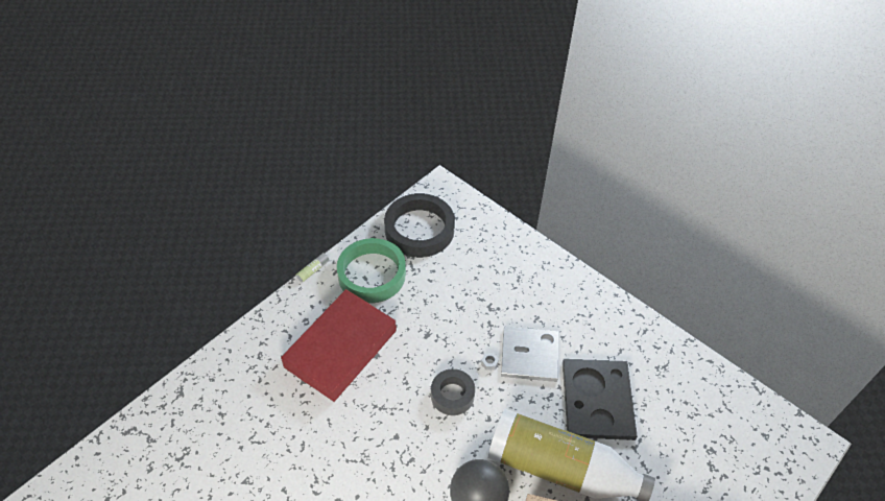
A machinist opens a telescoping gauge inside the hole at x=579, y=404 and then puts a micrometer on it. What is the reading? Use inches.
0.5
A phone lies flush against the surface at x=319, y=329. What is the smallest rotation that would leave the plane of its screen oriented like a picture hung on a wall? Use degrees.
90
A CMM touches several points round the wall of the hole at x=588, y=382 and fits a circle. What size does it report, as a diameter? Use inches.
1.6
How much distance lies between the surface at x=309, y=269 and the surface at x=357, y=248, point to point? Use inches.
2.8
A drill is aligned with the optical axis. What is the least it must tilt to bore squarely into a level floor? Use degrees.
38
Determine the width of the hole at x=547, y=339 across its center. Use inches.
0.7
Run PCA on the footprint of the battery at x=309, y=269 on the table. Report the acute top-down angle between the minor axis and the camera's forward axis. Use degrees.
49
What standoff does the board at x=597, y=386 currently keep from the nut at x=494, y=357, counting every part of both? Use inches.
3.2
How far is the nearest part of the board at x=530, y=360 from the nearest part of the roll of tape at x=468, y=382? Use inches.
1.6
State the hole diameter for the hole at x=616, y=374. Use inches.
0.6
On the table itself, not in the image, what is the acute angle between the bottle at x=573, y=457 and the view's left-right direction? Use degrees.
22
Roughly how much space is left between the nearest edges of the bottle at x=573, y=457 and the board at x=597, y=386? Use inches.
0.6
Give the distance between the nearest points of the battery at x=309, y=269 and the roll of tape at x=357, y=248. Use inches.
0.7
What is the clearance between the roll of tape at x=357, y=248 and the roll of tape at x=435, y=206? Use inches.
0.3
